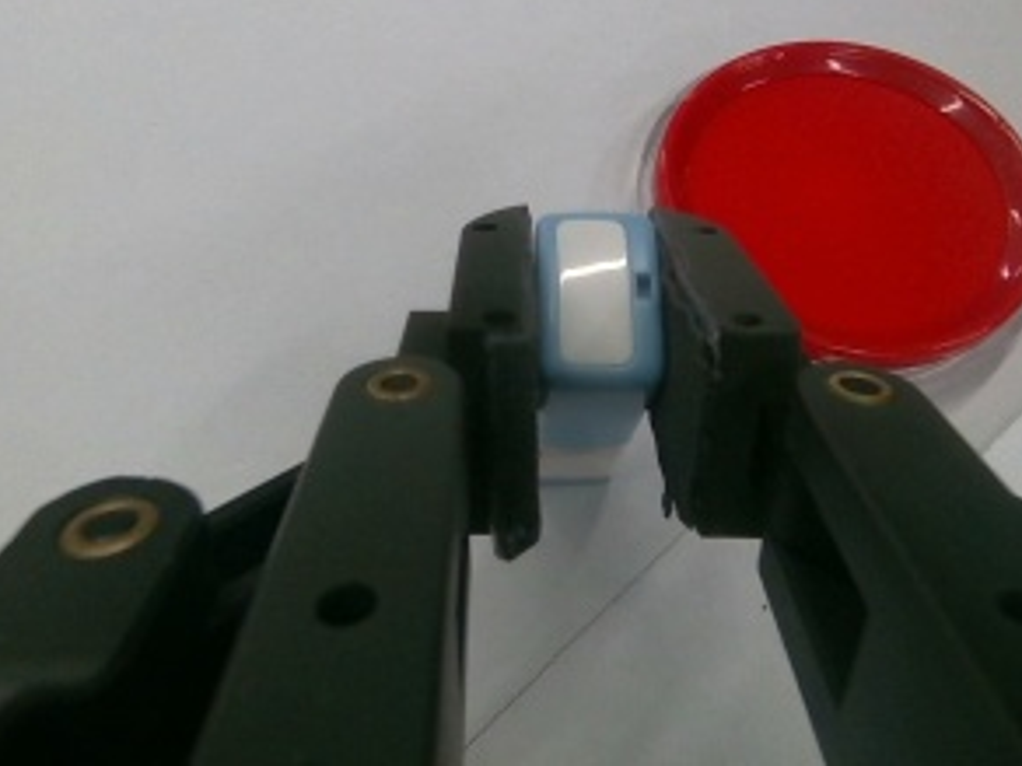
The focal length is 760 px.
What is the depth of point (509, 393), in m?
0.085
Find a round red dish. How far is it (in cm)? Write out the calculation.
Pixel: (852, 194)
Endpoints: (733, 61), (1000, 328)
Size in the image = √((1000 − 733)² + (328 − 61)²) = 378 px
Real size ≈ 7.4 cm
Distance = focal length × real size / size in the image = 760 × 7.4 / 378 = 14.9 cm
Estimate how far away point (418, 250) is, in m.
0.161
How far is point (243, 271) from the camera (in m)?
0.159
